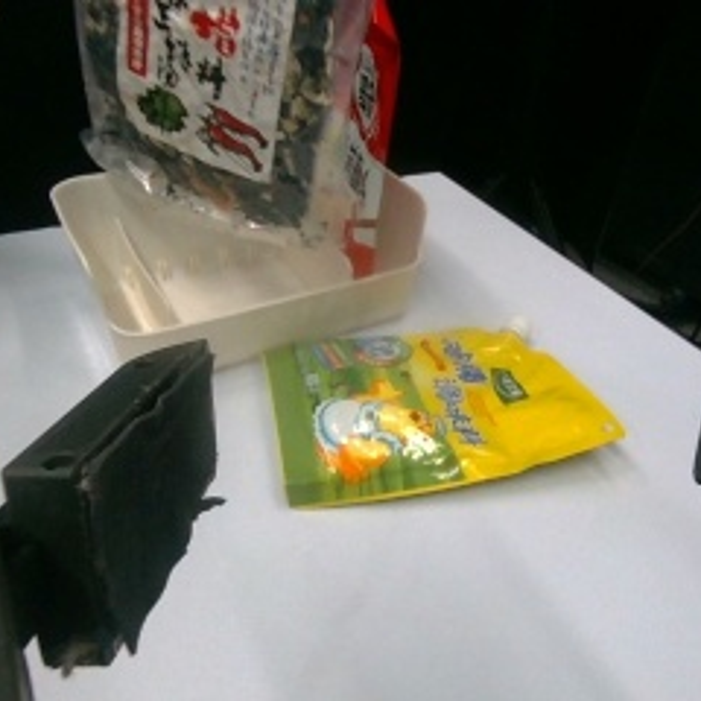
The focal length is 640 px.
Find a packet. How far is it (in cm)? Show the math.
Position in the image: (439, 410)
Endpoints: (279, 429), (586, 388)
Span in the image = sqrt((586 - 279)^2 + (429 - 388)^2) = 310 px
Physical span ≈ 19.7 cm
Distance = focal length * physical span / span in the image = 640 * 19.7 / 310 = 40.7 cm
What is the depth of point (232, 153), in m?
0.365
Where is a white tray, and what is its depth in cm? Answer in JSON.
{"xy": [194, 284], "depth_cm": 47.9}
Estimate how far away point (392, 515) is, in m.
0.346
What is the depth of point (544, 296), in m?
0.541
